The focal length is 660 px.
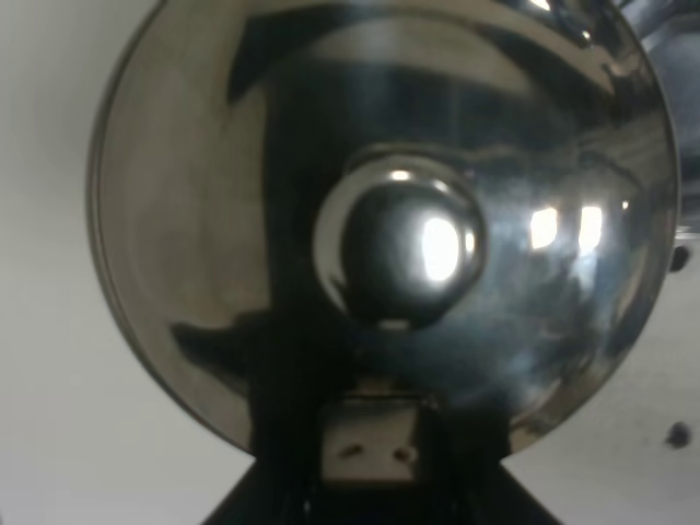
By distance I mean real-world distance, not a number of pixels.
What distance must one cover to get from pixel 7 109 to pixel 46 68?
0.104 ft

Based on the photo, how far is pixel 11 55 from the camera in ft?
0.97

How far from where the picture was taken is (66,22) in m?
0.28

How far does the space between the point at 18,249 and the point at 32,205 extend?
0.03m

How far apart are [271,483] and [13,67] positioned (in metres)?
0.28

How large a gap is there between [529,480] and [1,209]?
27.5cm

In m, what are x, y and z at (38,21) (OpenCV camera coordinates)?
(-0.135, -0.104, 0.285)

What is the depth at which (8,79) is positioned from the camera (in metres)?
0.30

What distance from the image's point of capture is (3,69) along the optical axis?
29.8 centimetres

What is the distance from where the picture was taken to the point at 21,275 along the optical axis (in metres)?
0.33

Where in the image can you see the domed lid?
(218, 218)

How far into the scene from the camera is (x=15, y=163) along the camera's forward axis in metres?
0.31

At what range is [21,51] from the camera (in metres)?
0.29

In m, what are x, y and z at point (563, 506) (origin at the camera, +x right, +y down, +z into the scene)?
(0.089, 0.104, 0.287)

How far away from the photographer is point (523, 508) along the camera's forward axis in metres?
0.09
